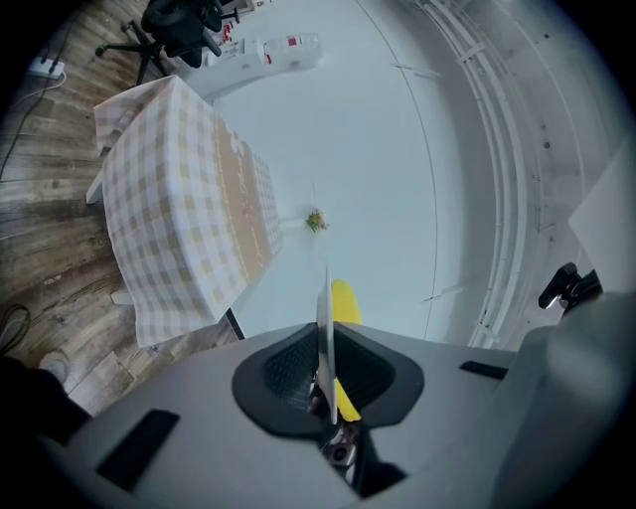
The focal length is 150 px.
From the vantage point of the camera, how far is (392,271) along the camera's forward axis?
1295mm

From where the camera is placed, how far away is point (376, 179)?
43.22 inches

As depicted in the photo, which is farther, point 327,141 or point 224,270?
point 327,141

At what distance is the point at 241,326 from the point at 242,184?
1400 mm

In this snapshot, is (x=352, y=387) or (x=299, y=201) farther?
(x=299, y=201)

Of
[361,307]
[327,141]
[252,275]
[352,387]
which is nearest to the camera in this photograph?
[352,387]

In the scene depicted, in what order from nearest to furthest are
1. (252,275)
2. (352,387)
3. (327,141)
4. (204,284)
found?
(352,387)
(204,284)
(252,275)
(327,141)

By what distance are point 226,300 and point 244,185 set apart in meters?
0.480

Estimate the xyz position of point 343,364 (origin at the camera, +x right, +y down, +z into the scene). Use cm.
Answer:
(1.4, 7.4, 8.4)

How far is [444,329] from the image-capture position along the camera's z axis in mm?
1595

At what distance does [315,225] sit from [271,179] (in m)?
0.498

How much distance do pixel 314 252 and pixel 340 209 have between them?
1.298 feet

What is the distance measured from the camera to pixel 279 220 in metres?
1.124

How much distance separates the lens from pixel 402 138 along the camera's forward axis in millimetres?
1022

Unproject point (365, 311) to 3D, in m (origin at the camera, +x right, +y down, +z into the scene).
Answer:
(0.425, 0.589, 1.377)

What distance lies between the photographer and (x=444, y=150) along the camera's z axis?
1054mm

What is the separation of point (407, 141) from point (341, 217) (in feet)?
3.025

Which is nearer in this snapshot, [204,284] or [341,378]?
[341,378]

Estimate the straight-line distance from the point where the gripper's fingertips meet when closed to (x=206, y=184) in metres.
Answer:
0.443

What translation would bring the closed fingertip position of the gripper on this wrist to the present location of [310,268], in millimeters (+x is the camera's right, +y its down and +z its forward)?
(-101, 92, 1124)

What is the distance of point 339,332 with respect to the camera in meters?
0.091

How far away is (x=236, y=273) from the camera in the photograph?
41.8 centimetres

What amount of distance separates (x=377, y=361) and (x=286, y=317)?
1.443 meters

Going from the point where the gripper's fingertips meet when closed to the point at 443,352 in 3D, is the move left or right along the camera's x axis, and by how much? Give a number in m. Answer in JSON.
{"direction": "right", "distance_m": 0.052}

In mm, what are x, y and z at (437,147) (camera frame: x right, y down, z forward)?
(1108, -995, 1046)

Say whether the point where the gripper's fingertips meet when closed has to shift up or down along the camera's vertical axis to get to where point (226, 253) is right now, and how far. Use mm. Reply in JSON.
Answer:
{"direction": "up", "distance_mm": 49}

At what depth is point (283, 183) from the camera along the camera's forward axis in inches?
42.03
